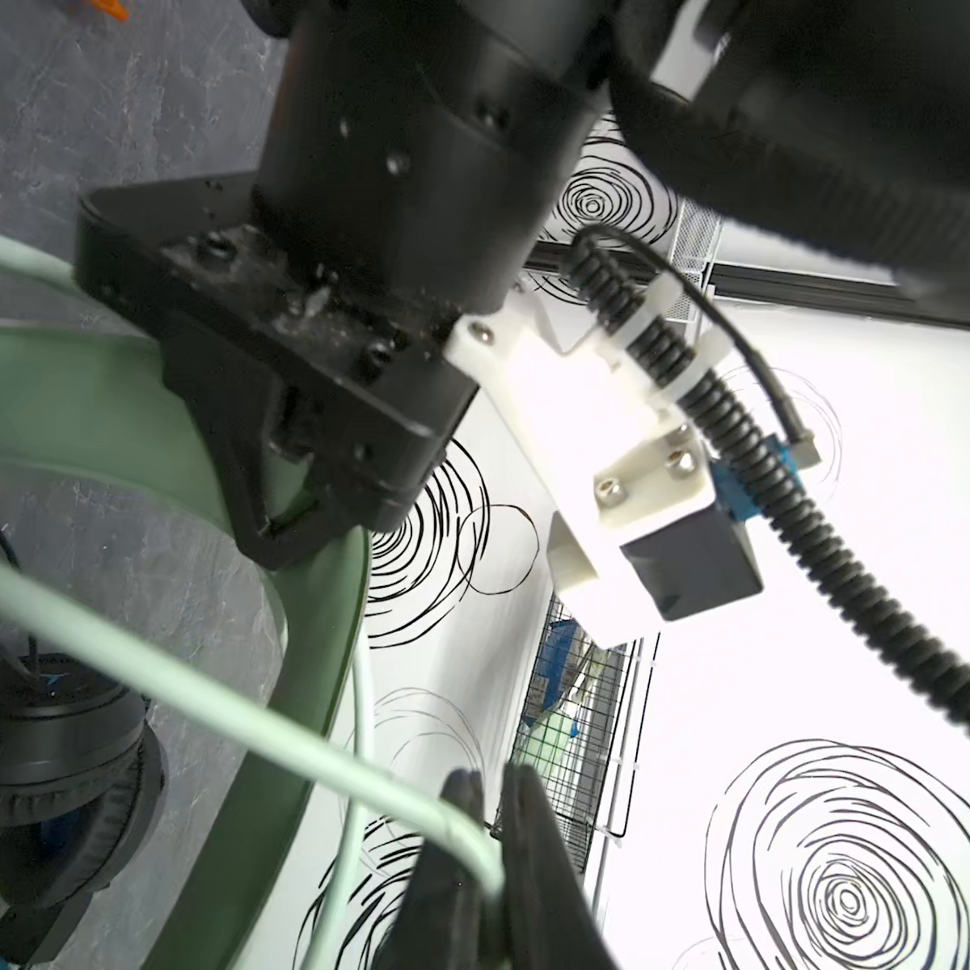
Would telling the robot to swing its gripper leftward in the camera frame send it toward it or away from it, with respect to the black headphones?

toward it

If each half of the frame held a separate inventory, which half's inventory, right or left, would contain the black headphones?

left

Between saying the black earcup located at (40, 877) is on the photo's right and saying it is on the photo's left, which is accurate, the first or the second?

the second

